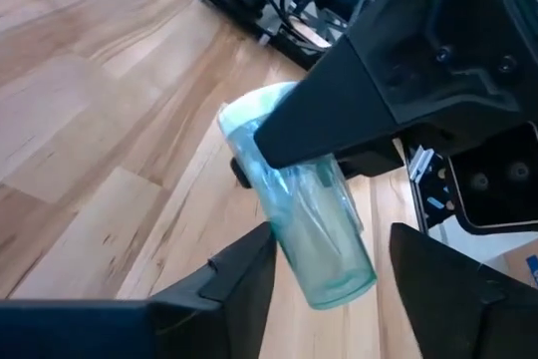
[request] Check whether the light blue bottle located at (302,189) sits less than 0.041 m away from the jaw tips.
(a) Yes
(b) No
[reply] a
